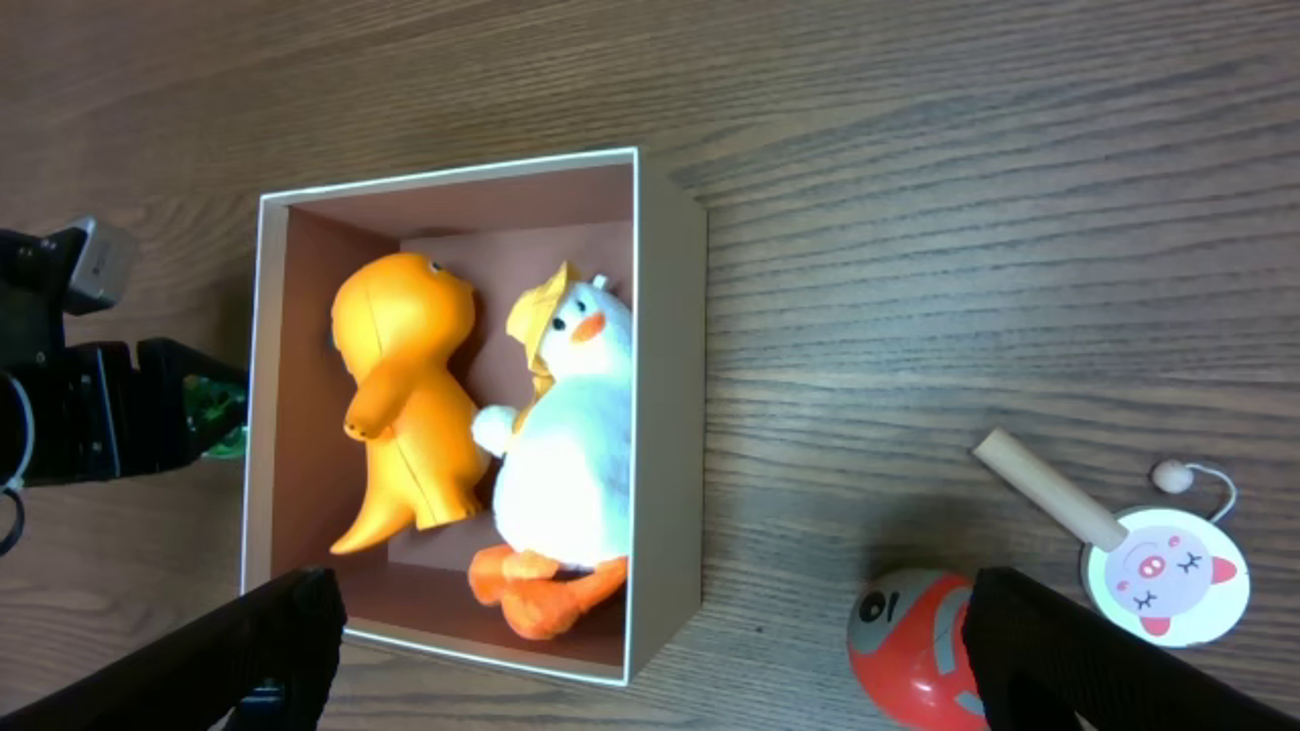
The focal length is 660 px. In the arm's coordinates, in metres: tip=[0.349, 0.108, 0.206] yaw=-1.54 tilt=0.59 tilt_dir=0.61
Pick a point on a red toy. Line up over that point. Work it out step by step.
Red toy: at (908, 612)
Spot straight below the gripper: (809, 465)
Offset right in the picture ≈ 0.040 m
Offset up in the picture ≈ -0.045 m
Picture right, in the arm's axes = (cos(yaw), sin(yaw)) = (cos(-1.54), sin(-1.54)) = (0.031, -1.000)
Picture up, in the arm's axes = (-sin(yaw), cos(yaw)) = (1.000, 0.031)
Move = offset right * picture right + offset up * picture up = 0.040 * (0.031, -1.000) + (-0.045) * (1.000, 0.031) = (-0.044, -0.041) m
Goal = tip + move = (0.349, 0.108) + (-0.044, -0.041) = (0.305, 0.067) m
Length of the move = sqrt((-0.044)^2 + (-0.041)^2) = 0.060 m
Lined up before the move (within 0.02 m)? 0.060 >= 0.02, so no
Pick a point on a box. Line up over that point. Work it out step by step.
Box: at (502, 220)
Spot straight below the gripper: (809, 465)
Offset right in the picture ≈ -0.150 m
Offset up in the picture ≈ 0.121 m
Picture right, in the arm's axes = (cos(yaw), sin(yaw)) = (cos(-1.54), sin(-1.54)) = (0.031, -1.000)
Picture up, in the arm's axes = (-sin(yaw), cos(yaw)) = (1.000, 0.031)
Move = offset right * picture right + offset up * picture up = -0.150 * (0.031, -1.000) + 0.121 * (1.000, 0.031) = (0.116, 0.154) m
Goal = tip + move = (0.349, 0.108) + (0.116, 0.154) = (0.465, 0.262) m
Length of the move = sqrt(0.116^2 + 0.154^2) = 0.193 m
Lined up before the move (within 0.02 m)? 0.193 >= 0.02, so no
